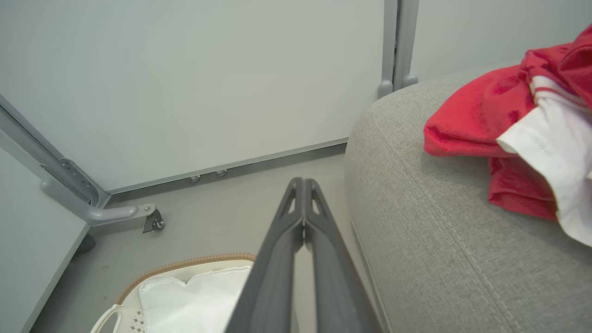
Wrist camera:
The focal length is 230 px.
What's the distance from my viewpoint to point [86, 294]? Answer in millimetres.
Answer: 572
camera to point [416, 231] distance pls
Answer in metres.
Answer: 0.220
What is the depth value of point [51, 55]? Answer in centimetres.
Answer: 47.1
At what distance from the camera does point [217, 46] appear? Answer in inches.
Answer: 20.0
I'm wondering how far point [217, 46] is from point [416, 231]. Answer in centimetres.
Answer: 53.3
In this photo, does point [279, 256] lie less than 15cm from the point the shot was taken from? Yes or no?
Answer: Yes.
